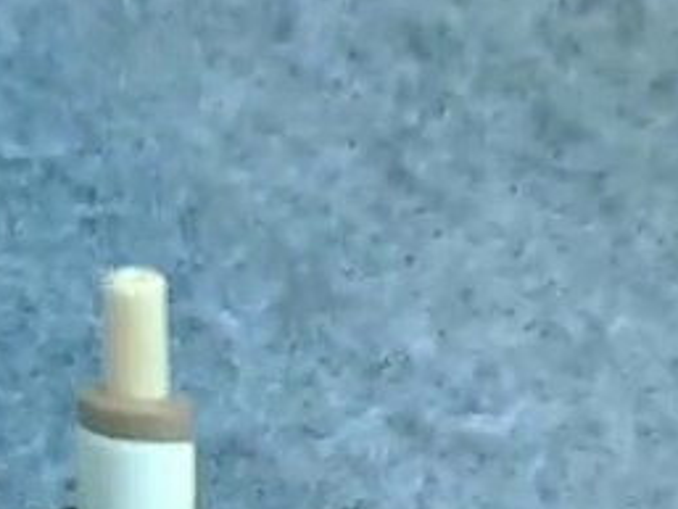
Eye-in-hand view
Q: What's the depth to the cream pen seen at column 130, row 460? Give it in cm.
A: Approximately 11.5 cm
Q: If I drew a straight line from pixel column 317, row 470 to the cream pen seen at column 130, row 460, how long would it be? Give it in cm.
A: Approximately 6.7 cm
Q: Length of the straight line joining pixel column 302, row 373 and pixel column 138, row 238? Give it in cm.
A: Approximately 3.2 cm
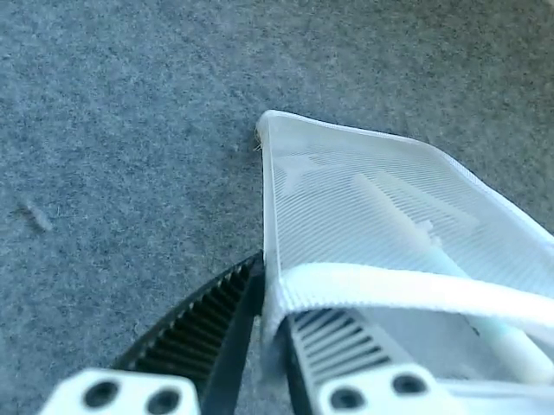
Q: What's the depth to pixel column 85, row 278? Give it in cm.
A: Approximately 24.1 cm
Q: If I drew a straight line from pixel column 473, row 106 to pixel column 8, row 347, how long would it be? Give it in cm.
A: Approximately 37.5 cm
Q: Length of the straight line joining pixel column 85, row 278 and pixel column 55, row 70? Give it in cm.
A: Approximately 15.3 cm
